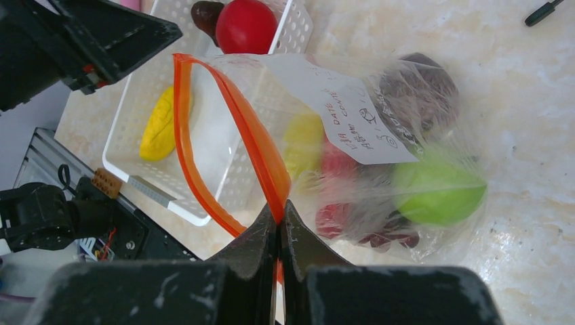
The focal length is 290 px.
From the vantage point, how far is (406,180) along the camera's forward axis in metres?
0.268

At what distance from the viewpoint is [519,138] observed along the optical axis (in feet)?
0.930

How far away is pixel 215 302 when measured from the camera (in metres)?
0.031

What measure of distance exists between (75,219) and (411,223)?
47.2 cm

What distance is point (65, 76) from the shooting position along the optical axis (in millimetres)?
238

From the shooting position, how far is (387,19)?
13.64 inches

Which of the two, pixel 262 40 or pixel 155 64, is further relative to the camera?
pixel 155 64

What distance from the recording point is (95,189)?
52.5 cm

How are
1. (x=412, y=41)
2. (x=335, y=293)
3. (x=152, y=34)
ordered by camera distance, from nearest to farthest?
(x=335, y=293), (x=152, y=34), (x=412, y=41)

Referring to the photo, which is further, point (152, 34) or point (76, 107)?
point (76, 107)

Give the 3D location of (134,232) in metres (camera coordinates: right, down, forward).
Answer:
(-0.250, 0.111, 0.475)

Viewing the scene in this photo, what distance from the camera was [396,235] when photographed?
0.958 ft

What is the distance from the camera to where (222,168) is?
42.0 centimetres

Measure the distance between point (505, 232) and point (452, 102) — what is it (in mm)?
138

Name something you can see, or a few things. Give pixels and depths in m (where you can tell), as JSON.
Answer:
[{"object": "yellow fruit", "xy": [159, 125], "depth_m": 0.419}, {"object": "green fruit", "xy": [437, 193], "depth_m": 0.261}, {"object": "zipper", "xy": [254, 145]}]

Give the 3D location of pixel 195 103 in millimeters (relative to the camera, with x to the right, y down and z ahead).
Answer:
(-142, -95, 452)

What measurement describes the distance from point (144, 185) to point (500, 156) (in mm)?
403

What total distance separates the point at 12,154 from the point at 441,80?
2.664 ft
